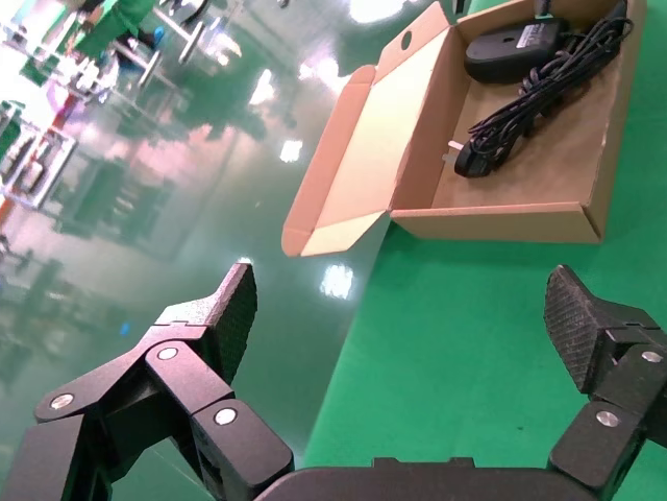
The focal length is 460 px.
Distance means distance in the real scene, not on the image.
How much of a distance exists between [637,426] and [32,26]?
15.324 feet

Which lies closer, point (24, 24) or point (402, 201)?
point (402, 201)

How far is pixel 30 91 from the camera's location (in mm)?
3857

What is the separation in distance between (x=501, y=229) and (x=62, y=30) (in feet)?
14.376

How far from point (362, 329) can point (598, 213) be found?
0.240 meters

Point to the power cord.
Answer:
(536, 95)

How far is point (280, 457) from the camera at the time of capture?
3.05 inches

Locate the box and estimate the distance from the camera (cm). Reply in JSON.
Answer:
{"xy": [556, 220], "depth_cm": 31.2}

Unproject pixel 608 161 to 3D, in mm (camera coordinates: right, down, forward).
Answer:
(208, -68, 325)

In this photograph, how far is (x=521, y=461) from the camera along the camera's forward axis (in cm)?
30.3

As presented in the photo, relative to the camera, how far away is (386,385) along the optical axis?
406mm

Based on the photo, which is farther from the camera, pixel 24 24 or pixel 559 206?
pixel 24 24

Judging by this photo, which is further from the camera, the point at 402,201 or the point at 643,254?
the point at 402,201

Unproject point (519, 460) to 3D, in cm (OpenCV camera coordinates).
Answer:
(13.0, 14.7, 30.4)

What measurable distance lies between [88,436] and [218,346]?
1.48 inches

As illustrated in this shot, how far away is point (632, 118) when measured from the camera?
35.3cm

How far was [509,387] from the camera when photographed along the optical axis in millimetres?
331

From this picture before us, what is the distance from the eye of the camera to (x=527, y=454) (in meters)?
0.302

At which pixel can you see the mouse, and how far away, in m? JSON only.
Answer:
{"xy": [509, 48], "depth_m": 0.429}

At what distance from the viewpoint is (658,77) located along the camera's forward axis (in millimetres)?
352
